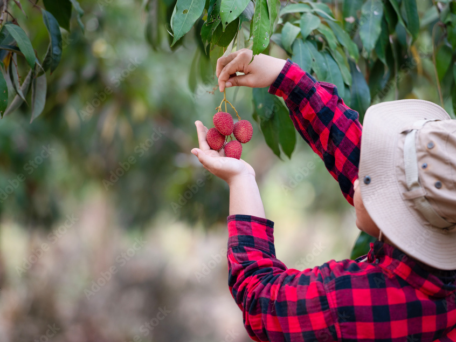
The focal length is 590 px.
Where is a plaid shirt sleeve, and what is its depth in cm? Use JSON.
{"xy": [322, 122], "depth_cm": 115.3}
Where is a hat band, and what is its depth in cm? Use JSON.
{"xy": [415, 184], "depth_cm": 91.6}
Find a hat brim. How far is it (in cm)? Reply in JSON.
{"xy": [392, 190], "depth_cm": 94.7}
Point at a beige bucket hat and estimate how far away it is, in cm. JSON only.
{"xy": [428, 180], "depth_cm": 90.1}
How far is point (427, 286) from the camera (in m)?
0.946
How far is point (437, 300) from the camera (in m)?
0.963
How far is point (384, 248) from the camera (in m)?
0.973
